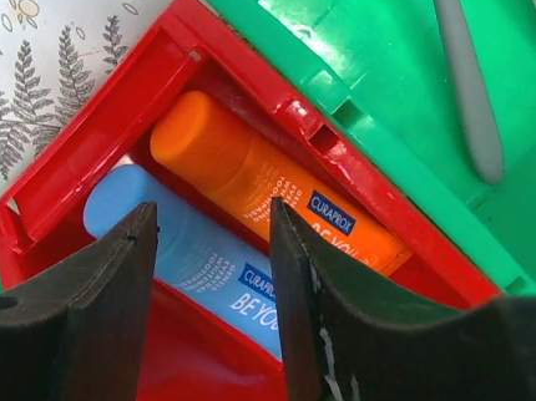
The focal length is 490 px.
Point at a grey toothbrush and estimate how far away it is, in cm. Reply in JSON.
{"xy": [481, 132], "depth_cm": 21.0}
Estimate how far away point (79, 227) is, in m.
0.193
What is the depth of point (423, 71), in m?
0.215
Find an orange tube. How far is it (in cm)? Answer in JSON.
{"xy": [201, 141], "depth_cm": 15.8}
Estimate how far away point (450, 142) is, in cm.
22.5
